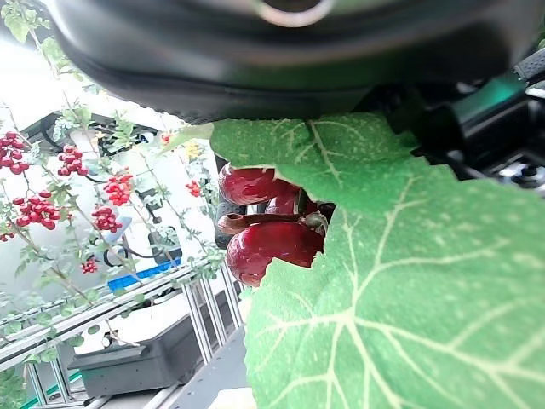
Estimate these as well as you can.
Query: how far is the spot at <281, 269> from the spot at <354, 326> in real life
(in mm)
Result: roughly 29 millimetres
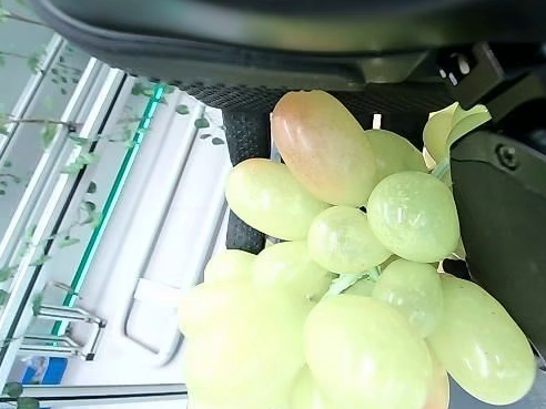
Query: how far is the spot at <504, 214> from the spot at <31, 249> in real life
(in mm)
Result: roughly 746 millimetres
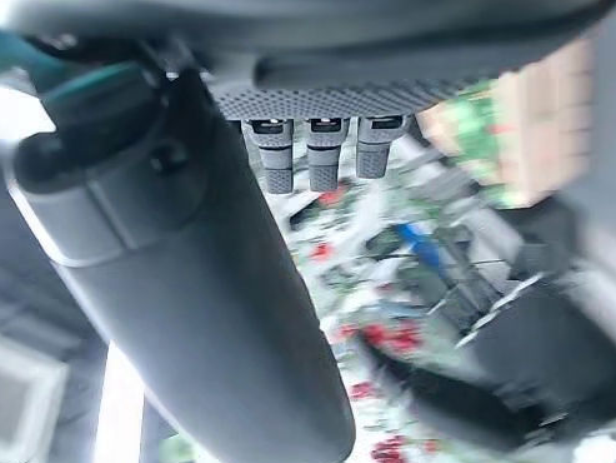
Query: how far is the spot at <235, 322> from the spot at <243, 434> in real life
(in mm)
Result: roughly 31 millimetres
